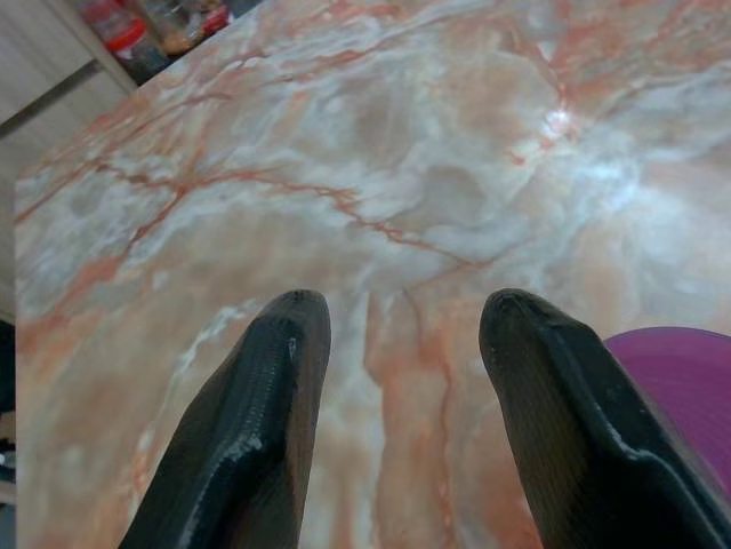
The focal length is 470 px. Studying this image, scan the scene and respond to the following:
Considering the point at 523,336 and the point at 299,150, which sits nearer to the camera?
the point at 523,336

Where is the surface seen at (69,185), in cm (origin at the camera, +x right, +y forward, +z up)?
(-37.7, 58.8, 11.2)

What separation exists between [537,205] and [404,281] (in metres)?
0.097

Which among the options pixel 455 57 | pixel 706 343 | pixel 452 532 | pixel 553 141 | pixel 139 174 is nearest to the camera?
pixel 706 343

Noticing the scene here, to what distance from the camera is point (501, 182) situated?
1.027 feet

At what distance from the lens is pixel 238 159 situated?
1.509ft

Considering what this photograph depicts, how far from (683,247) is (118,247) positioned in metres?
0.461

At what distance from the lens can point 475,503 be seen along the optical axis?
20.8 centimetres

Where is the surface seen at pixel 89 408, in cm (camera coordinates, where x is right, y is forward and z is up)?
(-20.2, 33.8, -9.8)

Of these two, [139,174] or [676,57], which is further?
[139,174]

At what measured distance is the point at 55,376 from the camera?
37.5cm

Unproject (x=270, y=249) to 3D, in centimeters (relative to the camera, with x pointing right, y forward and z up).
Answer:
(-7.4, 36.1, 1.9)

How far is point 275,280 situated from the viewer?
33.8 centimetres

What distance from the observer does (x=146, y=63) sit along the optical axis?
1.117 metres

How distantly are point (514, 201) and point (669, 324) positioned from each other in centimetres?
11.6

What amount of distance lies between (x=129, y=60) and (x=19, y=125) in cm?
31.7

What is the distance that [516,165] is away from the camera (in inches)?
12.49

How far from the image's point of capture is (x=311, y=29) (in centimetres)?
58.1

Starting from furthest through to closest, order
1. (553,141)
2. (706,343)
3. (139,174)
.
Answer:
(139,174) → (553,141) → (706,343)

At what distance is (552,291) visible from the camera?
0.255 m

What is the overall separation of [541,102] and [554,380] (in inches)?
12.88

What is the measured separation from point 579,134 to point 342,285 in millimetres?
191

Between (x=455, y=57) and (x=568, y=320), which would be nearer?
(x=568, y=320)
